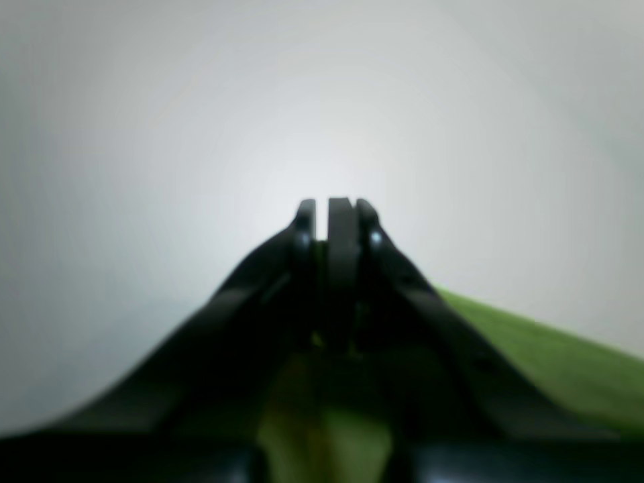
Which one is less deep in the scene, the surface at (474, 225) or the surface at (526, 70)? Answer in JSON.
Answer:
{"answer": "surface at (474, 225)"}
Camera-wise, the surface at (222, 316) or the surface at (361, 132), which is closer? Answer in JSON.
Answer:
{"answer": "surface at (222, 316)"}
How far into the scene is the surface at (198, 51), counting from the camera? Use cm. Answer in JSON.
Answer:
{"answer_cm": 23.0}
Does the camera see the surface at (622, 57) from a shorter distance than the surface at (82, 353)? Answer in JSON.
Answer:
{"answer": false}
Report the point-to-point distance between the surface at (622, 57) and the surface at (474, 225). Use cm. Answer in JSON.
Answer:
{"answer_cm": 19.9}
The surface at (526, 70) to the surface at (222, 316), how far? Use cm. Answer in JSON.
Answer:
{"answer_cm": 27.6}
